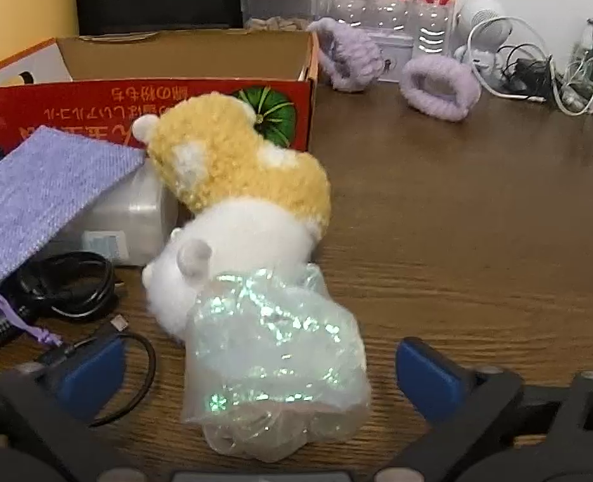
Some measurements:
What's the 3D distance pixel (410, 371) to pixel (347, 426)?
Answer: about 0.025 m
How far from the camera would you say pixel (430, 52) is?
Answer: about 0.648 m
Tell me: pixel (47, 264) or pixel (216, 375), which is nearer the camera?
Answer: pixel (216, 375)
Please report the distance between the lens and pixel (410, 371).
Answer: about 0.133 m
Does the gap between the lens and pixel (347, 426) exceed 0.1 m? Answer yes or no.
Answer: yes
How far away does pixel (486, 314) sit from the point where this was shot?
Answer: about 0.230 m
